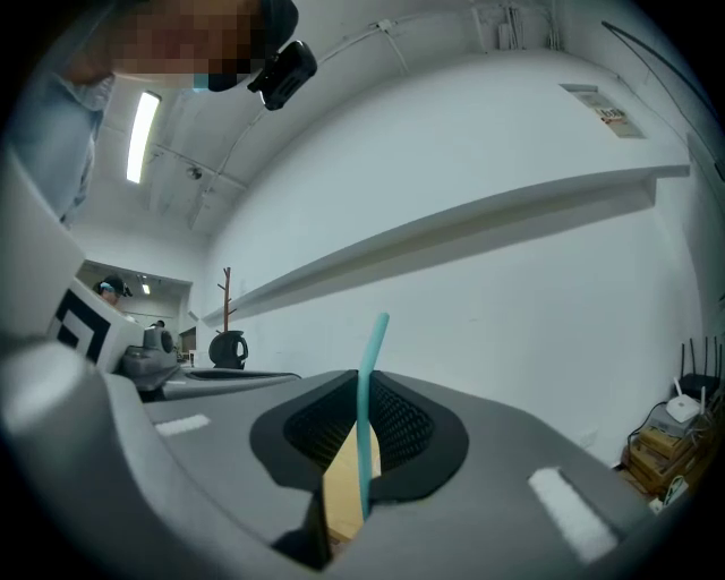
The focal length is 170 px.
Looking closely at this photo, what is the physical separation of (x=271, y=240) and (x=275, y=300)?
455 mm

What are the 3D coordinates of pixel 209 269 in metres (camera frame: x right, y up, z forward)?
(-2.528, 0.308, 2.223)

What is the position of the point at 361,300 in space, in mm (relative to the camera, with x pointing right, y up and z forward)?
(-9, -64, 844)

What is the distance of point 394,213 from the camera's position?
652mm

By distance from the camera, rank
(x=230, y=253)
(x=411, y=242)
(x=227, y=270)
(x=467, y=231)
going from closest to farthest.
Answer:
(x=467, y=231) → (x=411, y=242) → (x=227, y=270) → (x=230, y=253)

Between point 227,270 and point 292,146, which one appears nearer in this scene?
point 227,270

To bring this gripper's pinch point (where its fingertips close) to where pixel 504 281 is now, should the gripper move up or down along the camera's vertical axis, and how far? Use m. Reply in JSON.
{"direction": "up", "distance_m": 0.077}

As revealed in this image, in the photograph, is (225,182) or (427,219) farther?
(225,182)

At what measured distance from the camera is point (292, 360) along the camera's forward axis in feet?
3.40

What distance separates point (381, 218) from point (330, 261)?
348 millimetres

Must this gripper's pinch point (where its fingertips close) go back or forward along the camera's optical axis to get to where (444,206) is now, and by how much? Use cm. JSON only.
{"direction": "forward", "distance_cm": 44.4}

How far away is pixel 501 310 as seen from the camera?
1.738 feet

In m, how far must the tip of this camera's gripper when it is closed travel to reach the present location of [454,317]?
0.63

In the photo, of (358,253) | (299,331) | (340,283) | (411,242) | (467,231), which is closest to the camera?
(467,231)

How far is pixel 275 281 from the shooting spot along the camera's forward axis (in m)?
1.05

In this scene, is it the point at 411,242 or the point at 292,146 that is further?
the point at 292,146

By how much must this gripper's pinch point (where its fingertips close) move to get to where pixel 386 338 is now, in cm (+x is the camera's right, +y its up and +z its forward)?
(11.0, -17.3, 63.8)

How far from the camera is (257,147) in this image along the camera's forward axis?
1421 mm

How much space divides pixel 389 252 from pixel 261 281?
0.91 meters

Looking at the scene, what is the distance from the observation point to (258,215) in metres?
1.38

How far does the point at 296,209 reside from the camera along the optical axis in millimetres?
1040

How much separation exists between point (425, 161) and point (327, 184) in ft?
1.88

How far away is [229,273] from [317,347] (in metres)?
1.02

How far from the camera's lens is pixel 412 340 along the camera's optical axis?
0.69m

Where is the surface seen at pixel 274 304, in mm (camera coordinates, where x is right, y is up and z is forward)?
(-692, -127, 1237)

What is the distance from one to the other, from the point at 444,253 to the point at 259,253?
1270mm

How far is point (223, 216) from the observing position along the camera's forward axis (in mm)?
2290
